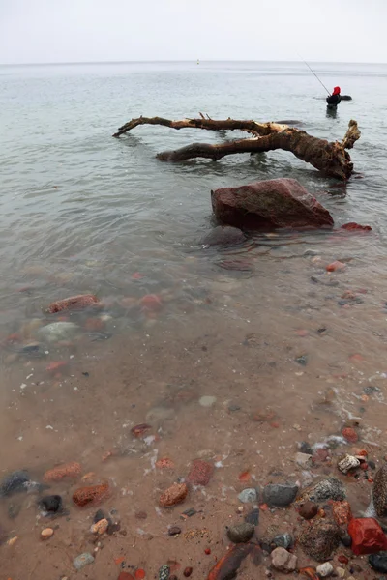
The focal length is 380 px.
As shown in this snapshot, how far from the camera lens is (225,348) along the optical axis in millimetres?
5340

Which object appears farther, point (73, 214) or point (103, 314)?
point (73, 214)

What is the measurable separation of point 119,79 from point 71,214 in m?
76.7

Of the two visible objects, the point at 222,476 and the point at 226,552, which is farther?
the point at 222,476

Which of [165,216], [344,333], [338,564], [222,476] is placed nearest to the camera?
[338,564]

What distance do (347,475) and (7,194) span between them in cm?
1201

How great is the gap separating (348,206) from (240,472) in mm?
8958

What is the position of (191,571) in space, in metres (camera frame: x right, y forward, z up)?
(-0.02, 2.85, -2.14)

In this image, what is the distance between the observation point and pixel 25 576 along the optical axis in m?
2.93

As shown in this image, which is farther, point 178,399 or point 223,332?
point 223,332

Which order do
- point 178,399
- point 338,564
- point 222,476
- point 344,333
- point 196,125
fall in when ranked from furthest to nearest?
point 196,125 > point 344,333 > point 178,399 > point 222,476 > point 338,564

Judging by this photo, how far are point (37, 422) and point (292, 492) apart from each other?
286 cm

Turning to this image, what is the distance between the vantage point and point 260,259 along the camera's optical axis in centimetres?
774

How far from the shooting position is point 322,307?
19.8 feet

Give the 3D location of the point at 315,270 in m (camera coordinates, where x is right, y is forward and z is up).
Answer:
(2.35, 7.21, 0.38)

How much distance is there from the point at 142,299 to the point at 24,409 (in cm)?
269

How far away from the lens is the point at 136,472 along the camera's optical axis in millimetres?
3727

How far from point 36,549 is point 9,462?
1.02 m

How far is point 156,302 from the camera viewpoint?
255 inches

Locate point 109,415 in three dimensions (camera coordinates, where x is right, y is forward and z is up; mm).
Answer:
(-980, 4395, -1468)

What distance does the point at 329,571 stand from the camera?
8.84 feet

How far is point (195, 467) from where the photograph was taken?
12.2ft

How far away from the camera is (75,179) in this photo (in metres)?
13.4
